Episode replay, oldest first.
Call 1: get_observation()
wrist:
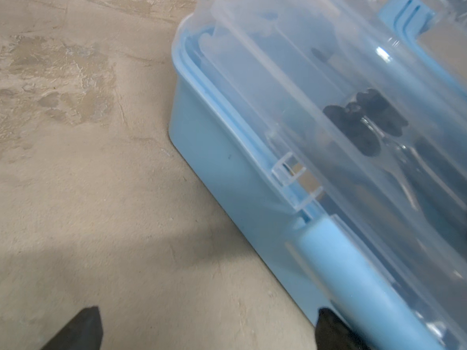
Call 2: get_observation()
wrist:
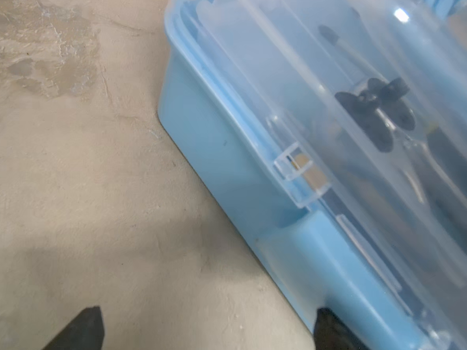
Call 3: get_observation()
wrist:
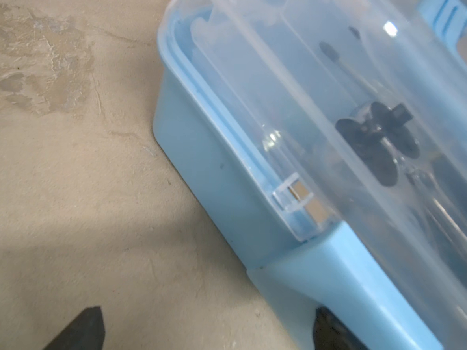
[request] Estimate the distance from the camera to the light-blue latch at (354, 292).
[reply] Depth: 9 cm.
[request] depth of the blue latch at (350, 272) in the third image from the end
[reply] Maybe 7 cm.
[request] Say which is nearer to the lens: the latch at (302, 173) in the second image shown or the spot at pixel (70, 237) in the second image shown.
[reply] The latch at (302, 173) in the second image shown, it seems.
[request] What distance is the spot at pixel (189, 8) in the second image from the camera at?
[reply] Around 12 cm.
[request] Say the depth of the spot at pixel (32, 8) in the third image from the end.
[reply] Roughly 21 cm from the viewpoint.
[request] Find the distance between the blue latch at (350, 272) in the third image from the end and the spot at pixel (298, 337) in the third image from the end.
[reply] 12 cm or so.
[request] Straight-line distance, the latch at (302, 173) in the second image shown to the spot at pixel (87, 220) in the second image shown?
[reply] Best guess: 11 cm.
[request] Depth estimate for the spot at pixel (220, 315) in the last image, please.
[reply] About 15 cm.
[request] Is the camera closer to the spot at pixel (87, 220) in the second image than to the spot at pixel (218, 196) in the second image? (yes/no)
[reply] Yes
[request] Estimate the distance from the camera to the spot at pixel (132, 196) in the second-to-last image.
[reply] I'd say 15 cm.
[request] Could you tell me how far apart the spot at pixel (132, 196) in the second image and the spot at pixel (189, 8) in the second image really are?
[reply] Straight line: 10 cm.
